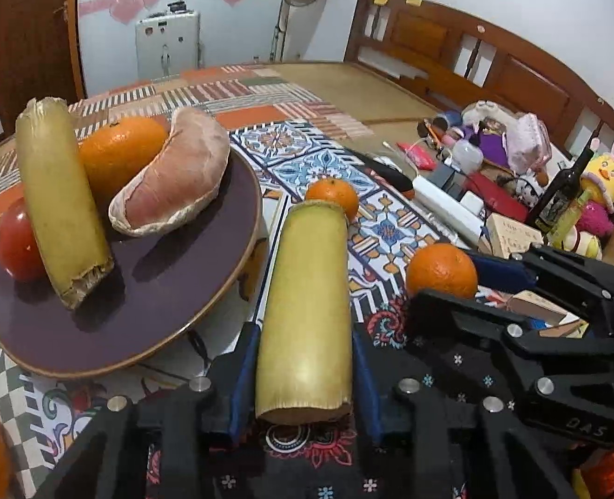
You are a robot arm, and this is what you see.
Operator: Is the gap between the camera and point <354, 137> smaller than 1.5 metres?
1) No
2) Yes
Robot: 2)
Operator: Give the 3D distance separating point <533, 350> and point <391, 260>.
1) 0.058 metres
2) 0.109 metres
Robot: 2)
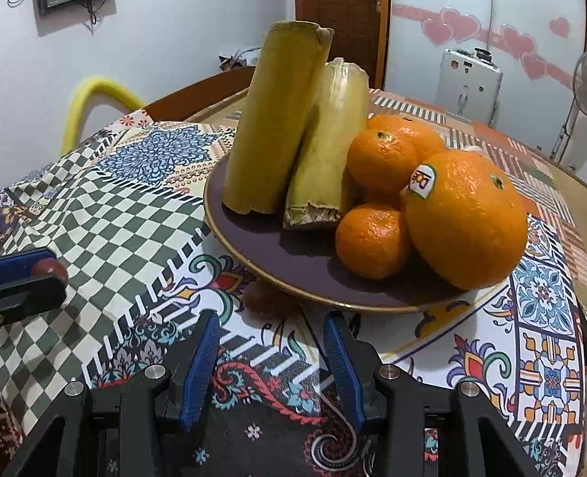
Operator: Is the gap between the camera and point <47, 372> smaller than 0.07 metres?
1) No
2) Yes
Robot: 1)
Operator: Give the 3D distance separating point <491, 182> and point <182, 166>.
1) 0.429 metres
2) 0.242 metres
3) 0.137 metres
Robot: 2)
